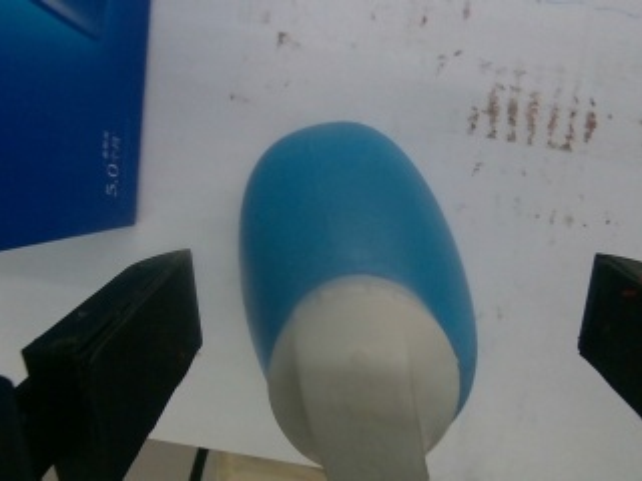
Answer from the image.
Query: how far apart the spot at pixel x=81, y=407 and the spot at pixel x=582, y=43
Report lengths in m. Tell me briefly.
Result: Straight line: 0.278m.
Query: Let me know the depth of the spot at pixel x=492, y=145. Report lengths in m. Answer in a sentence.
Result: Its depth is about 0.243m.
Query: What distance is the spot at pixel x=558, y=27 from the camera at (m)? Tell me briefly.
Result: 0.230m, roughly.
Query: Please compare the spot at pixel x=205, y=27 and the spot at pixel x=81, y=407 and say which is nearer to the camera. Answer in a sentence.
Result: The closer one is the spot at pixel x=81, y=407.
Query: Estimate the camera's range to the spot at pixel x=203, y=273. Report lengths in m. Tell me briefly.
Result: 0.267m from the camera.
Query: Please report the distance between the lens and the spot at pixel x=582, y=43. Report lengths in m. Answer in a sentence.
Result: The depth is 0.231m.
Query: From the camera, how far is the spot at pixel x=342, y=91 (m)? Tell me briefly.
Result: 0.245m.
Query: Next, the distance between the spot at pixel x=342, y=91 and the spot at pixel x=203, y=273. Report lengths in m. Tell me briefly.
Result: Best guess: 0.135m.
